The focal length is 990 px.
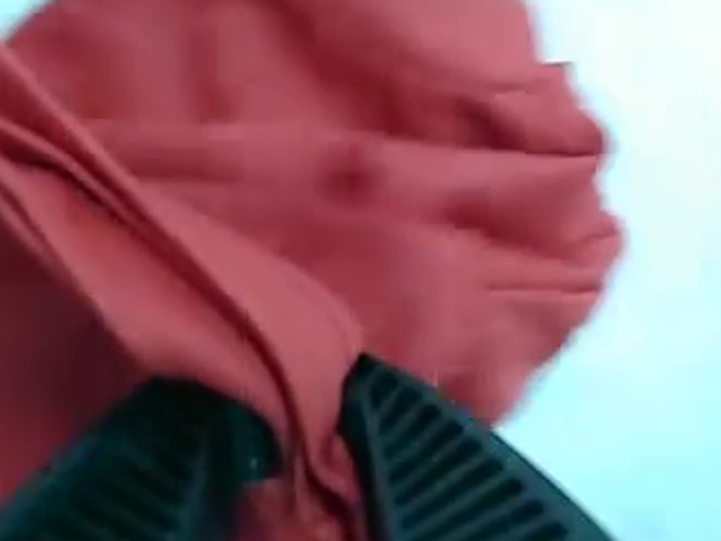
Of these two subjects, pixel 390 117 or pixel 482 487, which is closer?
pixel 482 487

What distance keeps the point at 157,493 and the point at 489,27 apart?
10.3cm

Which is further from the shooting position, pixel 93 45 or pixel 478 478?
pixel 93 45

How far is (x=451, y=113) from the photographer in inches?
6.43

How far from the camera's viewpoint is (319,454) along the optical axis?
0.125 metres

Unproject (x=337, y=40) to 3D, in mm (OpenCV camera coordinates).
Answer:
(-4, -38, 164)

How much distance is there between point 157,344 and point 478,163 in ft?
0.217

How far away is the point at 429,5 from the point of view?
0.167 meters

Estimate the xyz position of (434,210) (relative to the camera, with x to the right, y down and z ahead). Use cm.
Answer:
(1.2, -1.0, 15.9)

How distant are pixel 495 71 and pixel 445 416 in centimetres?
7.2

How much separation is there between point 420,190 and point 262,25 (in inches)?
1.57

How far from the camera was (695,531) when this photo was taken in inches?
7.07

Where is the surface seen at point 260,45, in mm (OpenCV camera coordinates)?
(-17, -38, 167)

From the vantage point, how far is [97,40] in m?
0.167

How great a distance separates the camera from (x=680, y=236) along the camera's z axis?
0.588ft

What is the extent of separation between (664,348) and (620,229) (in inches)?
0.89

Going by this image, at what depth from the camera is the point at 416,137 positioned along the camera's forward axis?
16.5 cm

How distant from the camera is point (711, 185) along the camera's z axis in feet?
0.587

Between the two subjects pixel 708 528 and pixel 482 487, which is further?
pixel 708 528

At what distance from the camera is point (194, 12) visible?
0.168m

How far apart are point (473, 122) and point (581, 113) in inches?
0.84
